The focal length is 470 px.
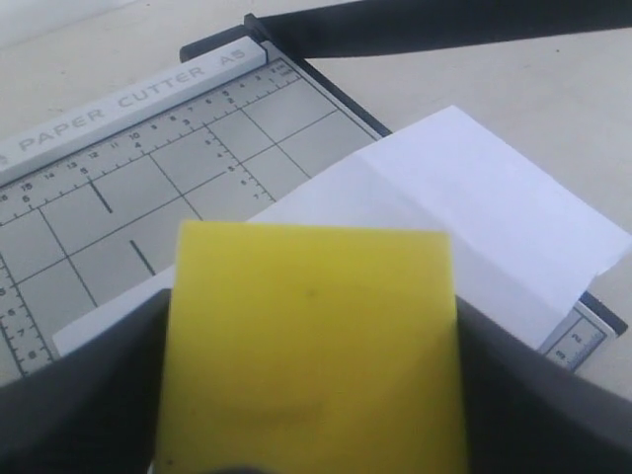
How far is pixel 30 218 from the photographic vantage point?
19.8 cm

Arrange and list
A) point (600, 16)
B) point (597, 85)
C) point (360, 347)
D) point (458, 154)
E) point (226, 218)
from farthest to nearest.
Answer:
point (597, 85)
point (458, 154)
point (226, 218)
point (600, 16)
point (360, 347)

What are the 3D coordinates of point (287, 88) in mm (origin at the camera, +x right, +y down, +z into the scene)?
(-11, -66, 246)

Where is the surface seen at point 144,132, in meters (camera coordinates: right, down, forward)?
(-0.078, -0.039, 0.227)

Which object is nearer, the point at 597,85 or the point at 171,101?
the point at 171,101

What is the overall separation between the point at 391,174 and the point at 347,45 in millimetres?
62

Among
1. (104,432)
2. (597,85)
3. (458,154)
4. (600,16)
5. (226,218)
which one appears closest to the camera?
(104,432)

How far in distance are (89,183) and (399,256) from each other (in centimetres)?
15.7

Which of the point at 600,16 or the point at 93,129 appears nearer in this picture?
the point at 600,16

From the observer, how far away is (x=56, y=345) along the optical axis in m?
0.17

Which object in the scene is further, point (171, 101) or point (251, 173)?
point (171, 101)

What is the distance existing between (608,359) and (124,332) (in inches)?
8.12

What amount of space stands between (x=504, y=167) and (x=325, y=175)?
85 mm

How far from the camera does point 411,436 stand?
94 millimetres

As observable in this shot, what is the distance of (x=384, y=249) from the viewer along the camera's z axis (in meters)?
0.10

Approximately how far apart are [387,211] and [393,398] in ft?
0.37

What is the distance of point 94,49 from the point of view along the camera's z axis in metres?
0.32

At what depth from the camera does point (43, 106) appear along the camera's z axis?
29.0 centimetres

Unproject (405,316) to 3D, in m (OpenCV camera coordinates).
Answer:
(0.020, 0.021, 0.101)

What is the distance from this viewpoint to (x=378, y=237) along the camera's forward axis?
10.6cm

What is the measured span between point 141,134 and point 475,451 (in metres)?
0.19

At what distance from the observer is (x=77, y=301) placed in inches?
6.99

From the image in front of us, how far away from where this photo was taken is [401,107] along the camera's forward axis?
0.969 feet
